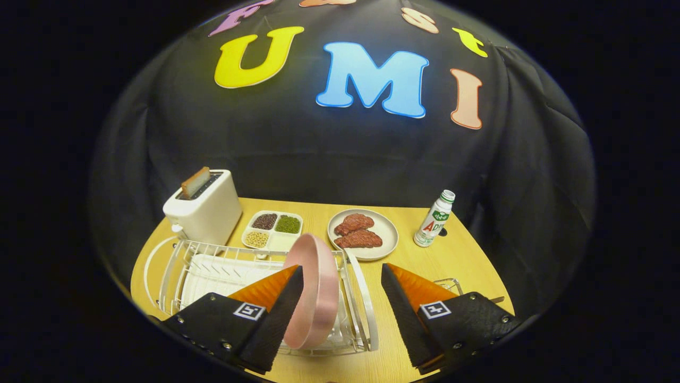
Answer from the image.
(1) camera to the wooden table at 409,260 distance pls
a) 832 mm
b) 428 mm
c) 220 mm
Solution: b)
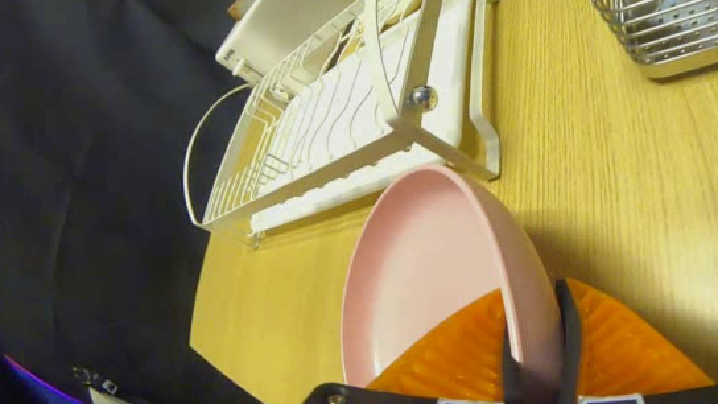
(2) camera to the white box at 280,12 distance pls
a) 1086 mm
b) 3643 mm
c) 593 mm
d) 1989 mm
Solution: c)
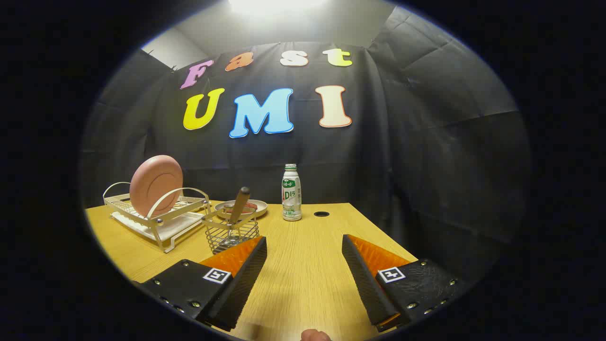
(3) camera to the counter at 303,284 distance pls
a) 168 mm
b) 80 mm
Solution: a)
